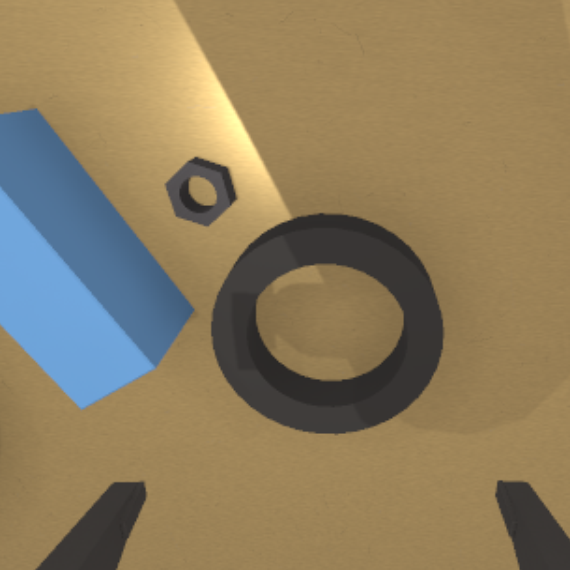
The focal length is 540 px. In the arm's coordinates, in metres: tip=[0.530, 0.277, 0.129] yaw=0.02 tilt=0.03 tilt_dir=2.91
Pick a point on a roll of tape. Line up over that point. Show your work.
Roll of tape: pixel (318, 395)
Spot straight below the gripper: (339, 290)
Error right in the image ≈ -0.010 m
Error up in the image ≈ -0.053 m
Image right, in the arm's axes = (cos(yaw), sin(yaw)) = (cos(0.02), sin(0.02)) = (1.000, 0.020)
Image up, in the arm's axes = (-sin(yaw), cos(yaw)) = (-0.020, 1.000)
Move = error right × image right + error up × image up = -0.010 × (1.000, 0.020) + (-0.053) × (-0.020, 1.000) = (-0.009, -0.053) m
Goal = tip + move = (0.530, 0.277) + (-0.009, -0.053) = (0.521, 0.224) m
Length of the move = √((-0.009)² + (-0.053)²) = 0.054 m
Lined up to begin with (within 0.02 m)? 0.054 ≥ 0.02, so no
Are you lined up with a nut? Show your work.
Nut: pixel (189, 202)
Spot straight below the gripper: (339, 290)
Error right in the image ≈ -0.069 m
Error up in the image ≈ 0.044 m
Image right, in the arm's axes = (cos(yaw), sin(yaw)) = (cos(0.02), sin(0.02)) = (1.000, 0.020)
Image up, in the arm's axes = (-sin(yaw), cos(yaw)) = (-0.020, 1.000)
Move = error right × image right + error up × image up = -0.069 × (1.000, 0.020) + 0.044 × (-0.020, 1.000) = (-0.070, 0.043) m
Goal = tip + move = (0.530, 0.277) + (-0.070, 0.043) = (0.460, 0.320) m
Length of the move = √((-0.070)² + 0.043²) = 0.082 m
Lined up (within 0.02 m)? 0.082 ≥ 0.02, so no
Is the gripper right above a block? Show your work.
Block: pixel (38, 249)
Spot straight below the gripper: (339, 290)
Error right in the image ≈ -0.111 m
Error up in the image ≈ 0.039 m
Image right, in the arm's axes = (cos(yaw), sin(yaw)) = (cos(0.02), sin(0.02)) = (1.000, 0.020)
Image up, in the arm's axes = (-sin(yaw), cos(yaw)) = (-0.020, 1.000)
Move = error right × image right + error up × image up = -0.111 × (1.000, 0.020) + 0.039 × (-0.020, 1.000) = (-0.112, 0.037) m
Goal = tip + move = (0.530, 0.277) + (-0.112, 0.037) = (0.418, 0.314) m
Length of the move = √((-0.112)² + 0.037²) = 0.118 m
Lined up (within 0.02 m)? 0.118 ≥ 0.02, so no
